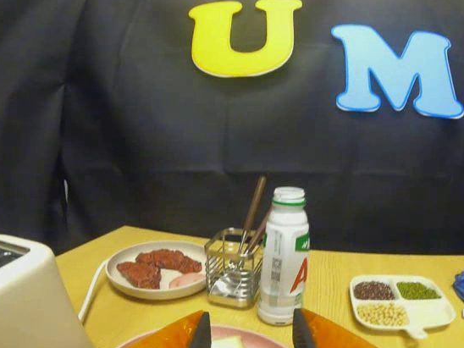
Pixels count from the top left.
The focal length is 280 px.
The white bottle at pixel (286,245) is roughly 5.2 centimetres across.
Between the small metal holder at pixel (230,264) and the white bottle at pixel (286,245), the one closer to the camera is the white bottle.
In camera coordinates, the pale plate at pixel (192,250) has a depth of 55.6 centimetres.
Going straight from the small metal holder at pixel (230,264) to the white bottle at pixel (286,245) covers 11.2 centimetres.
